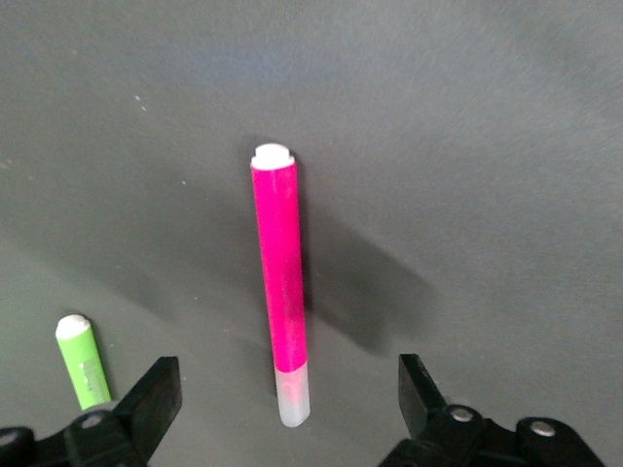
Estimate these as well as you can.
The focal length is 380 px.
What is the forward (approach-axis) distance from the jaw tips to the green pen @ 84,361?

~0.039 meters.

up or down in the picture so the gripper points at the pink marker @ 280,292

Up.

Figure out whether the green pen @ 84,361 lies left or right of the hand.

Left.

Sideways, where's the pink marker @ 280,292 compared to the fingertips?

Left: 0.003 meters.

